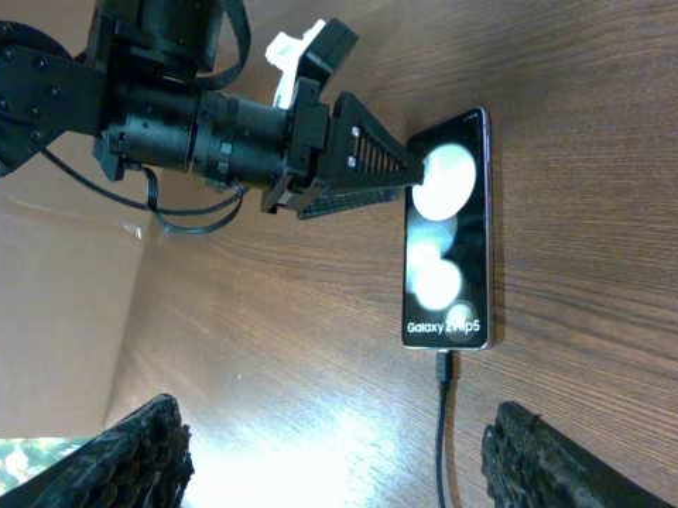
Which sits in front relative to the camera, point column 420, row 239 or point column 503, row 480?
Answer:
point column 503, row 480
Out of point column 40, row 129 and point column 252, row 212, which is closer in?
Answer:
point column 40, row 129
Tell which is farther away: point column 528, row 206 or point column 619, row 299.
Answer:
point column 528, row 206
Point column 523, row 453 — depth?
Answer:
7.9 centimetres
